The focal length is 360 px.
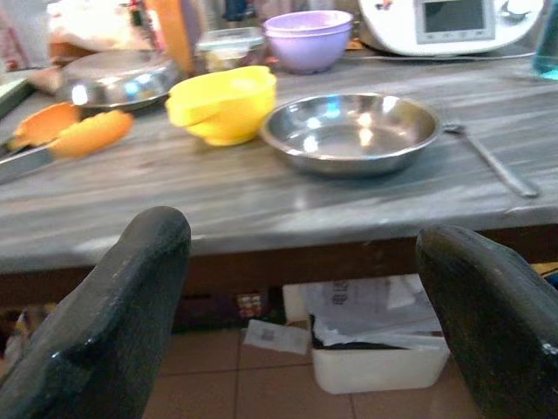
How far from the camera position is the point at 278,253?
26.7cm

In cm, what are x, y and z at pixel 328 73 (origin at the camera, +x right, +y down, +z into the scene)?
(7.5, -22.3, 58.2)

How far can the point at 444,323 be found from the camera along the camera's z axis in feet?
0.290

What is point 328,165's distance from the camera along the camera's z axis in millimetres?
287

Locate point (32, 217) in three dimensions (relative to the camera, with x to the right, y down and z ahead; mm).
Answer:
(-202, 7, 285)

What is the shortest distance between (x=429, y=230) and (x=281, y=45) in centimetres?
53.1

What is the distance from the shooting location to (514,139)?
1.107 ft

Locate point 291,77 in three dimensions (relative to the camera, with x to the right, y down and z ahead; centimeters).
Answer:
(1.5, -21.5, 57.8)

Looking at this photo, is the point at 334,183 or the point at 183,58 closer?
the point at 334,183

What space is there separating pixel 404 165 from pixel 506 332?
0.811ft

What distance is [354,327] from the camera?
27.45 inches

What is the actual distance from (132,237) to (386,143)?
296mm

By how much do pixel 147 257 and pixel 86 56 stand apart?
0.611 meters

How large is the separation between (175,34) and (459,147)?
1.496 ft

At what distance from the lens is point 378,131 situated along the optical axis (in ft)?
1.160

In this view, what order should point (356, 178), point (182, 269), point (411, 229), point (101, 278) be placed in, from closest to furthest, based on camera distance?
point (101, 278), point (182, 269), point (411, 229), point (356, 178)

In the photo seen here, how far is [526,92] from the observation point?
440 mm

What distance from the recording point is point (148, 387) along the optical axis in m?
0.073

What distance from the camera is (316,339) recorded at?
70.8 cm

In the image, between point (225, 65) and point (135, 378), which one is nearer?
point (135, 378)

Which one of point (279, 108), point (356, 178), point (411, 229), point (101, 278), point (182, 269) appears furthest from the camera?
point (279, 108)

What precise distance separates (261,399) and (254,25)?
830 millimetres
